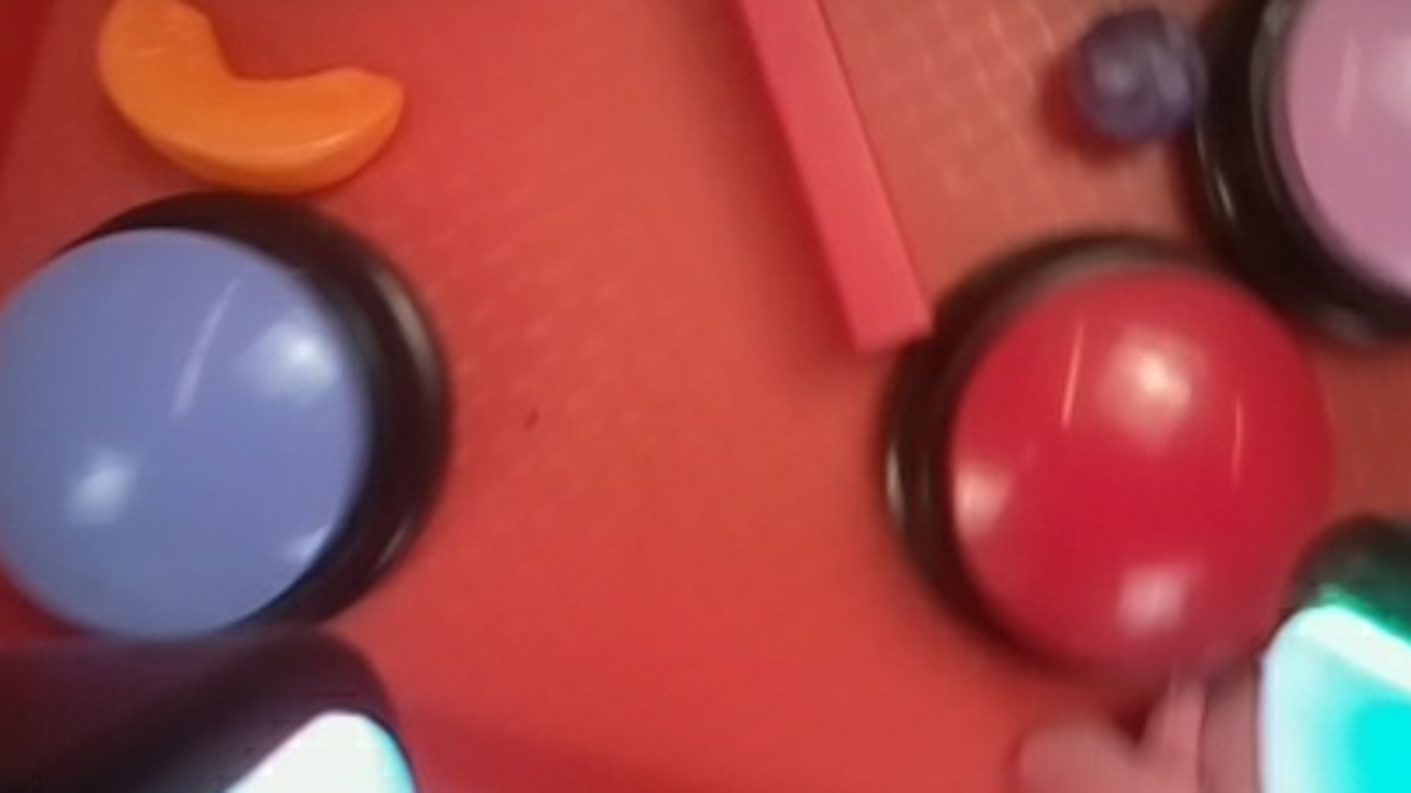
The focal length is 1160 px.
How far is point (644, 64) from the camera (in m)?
0.228
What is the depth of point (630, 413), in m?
0.225
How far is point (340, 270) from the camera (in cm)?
20.7
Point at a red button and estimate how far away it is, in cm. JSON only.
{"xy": [1136, 448], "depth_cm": 19.9}
